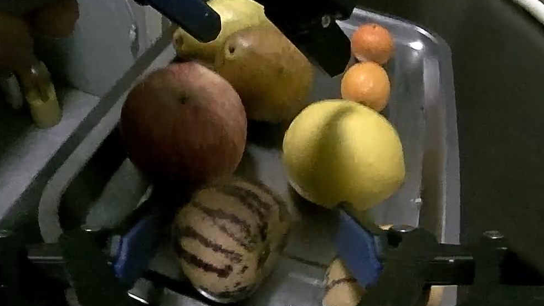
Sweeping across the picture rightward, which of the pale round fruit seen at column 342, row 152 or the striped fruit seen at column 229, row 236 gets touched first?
the striped fruit
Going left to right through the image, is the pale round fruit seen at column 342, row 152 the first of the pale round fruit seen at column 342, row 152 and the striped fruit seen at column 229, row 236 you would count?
no
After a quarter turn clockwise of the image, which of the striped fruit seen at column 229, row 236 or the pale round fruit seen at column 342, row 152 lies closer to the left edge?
the striped fruit
